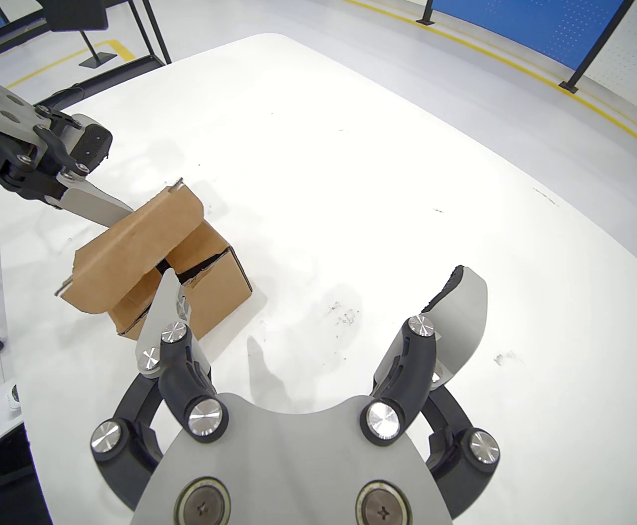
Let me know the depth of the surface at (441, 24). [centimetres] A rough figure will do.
198 cm.
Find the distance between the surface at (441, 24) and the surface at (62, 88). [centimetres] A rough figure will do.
336 cm.
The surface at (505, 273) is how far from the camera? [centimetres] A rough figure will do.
23 cm.
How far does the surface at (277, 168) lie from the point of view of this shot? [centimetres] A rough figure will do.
31 cm.
